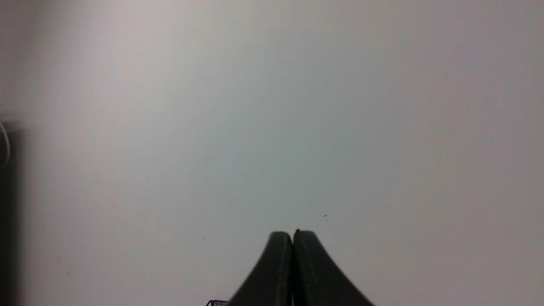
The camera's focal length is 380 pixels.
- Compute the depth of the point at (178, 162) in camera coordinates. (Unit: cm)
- Approximately 31.2cm
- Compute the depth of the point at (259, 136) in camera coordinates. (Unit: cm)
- Approximately 30.9cm
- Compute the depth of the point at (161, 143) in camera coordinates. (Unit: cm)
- Approximately 31.5cm
